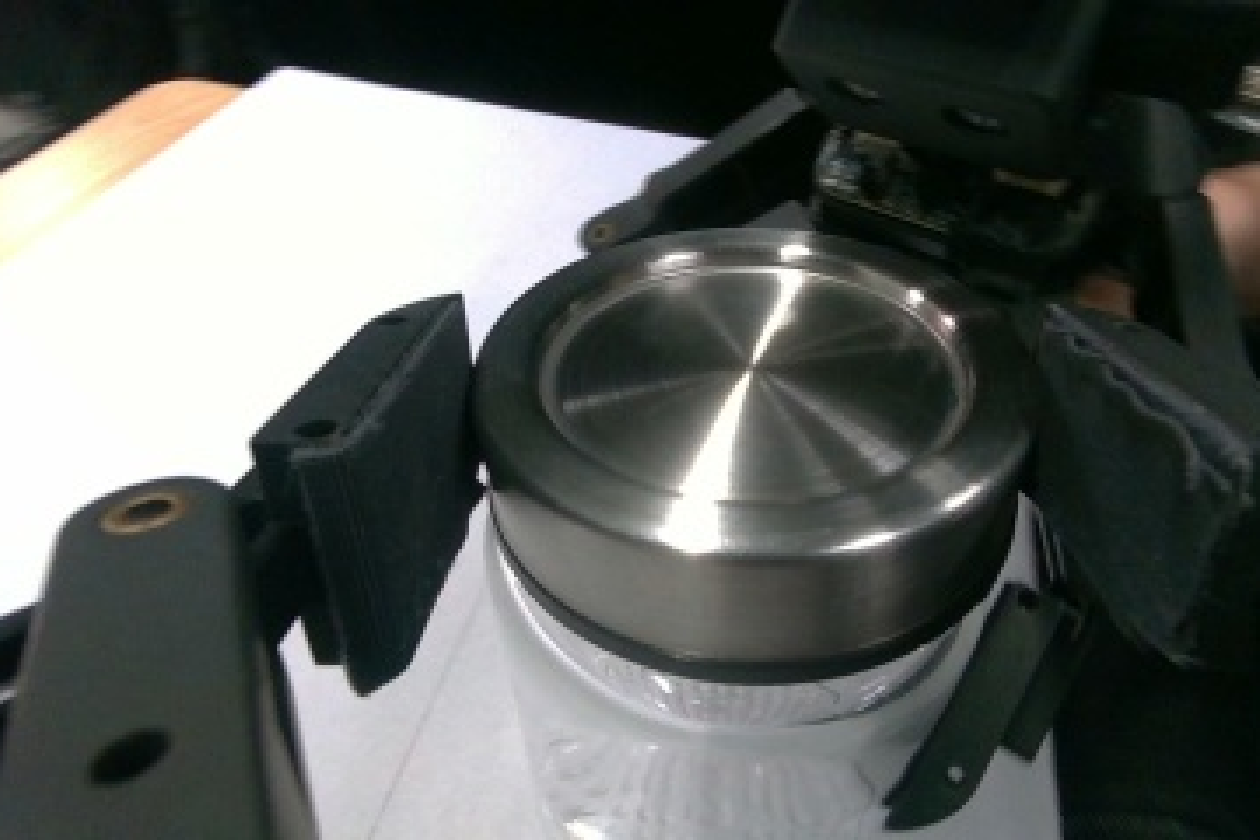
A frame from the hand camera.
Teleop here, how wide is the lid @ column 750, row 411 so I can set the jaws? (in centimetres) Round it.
6
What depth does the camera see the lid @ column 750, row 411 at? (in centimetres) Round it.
9
